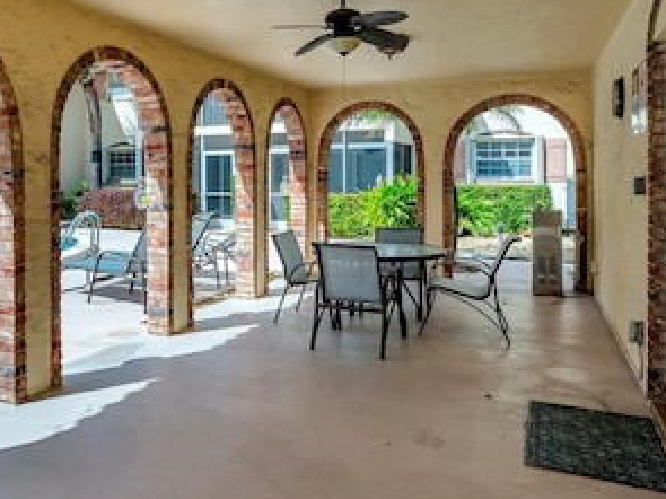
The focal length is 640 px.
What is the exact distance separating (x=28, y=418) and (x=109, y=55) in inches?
106

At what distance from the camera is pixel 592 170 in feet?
27.0

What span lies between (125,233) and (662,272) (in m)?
11.3

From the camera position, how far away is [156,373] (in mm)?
4512

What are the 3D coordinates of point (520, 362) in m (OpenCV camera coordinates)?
(1.34, 0.82, 5.20)

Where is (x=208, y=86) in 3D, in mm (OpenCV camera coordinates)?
(-1261, -1622, 6172)

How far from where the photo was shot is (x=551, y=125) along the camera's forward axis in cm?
1730

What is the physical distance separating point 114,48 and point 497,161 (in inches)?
586

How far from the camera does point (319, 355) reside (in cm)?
510

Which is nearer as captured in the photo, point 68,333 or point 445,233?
point 68,333

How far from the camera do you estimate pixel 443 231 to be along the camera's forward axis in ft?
29.3

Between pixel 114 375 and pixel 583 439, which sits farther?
pixel 114 375

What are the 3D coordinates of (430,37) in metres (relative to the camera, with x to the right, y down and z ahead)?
(0.83, -1.94, 5.91)

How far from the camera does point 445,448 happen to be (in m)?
3.52

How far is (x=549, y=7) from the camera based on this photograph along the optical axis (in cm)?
510

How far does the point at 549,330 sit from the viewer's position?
6.28m

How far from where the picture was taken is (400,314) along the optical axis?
5.98m

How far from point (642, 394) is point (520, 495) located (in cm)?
186

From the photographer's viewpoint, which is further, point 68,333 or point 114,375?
point 68,333

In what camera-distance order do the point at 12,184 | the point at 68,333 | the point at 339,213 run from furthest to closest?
the point at 339,213, the point at 68,333, the point at 12,184

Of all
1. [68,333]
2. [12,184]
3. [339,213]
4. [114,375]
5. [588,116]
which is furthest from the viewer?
[339,213]

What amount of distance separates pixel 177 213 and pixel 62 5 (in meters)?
2.10

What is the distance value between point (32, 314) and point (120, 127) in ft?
52.0
